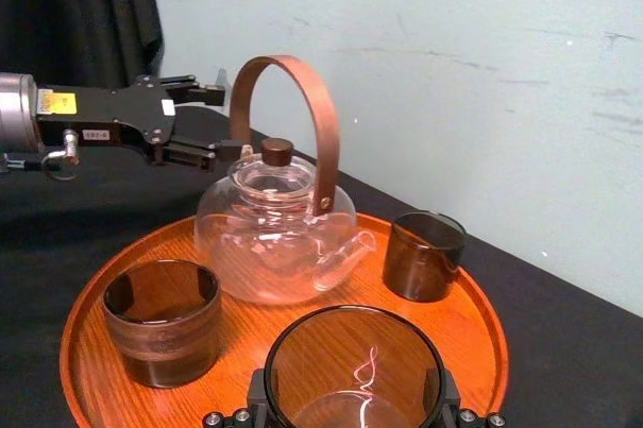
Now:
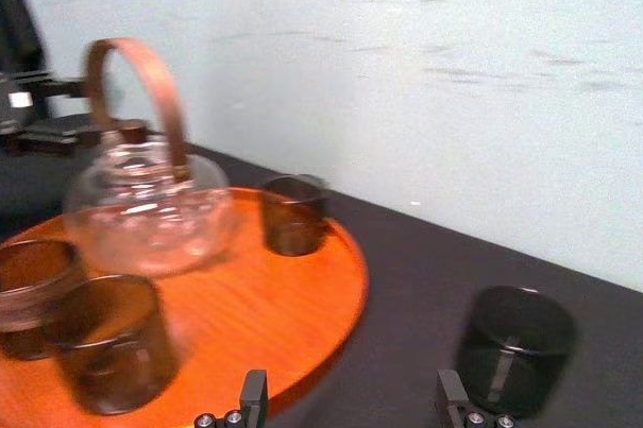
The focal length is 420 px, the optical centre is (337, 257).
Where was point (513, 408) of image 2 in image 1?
out of view
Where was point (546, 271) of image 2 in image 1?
out of view
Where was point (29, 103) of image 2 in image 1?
[174, 111]
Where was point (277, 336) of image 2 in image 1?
hidden
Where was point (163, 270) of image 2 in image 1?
[281, 301]
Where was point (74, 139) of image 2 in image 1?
[216, 153]
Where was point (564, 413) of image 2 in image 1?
out of view
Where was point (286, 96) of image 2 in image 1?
[413, 118]
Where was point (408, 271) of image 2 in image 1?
[545, 339]
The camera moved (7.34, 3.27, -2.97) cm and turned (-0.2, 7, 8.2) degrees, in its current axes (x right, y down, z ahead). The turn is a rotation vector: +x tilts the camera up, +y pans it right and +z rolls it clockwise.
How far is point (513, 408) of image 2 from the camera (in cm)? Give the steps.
Match in image 1: out of view, so can't triangulate
Depth ~ 26.4 cm
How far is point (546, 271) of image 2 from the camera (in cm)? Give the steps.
Match in image 1: out of view, so can't triangulate
Depth ~ 41.7 cm
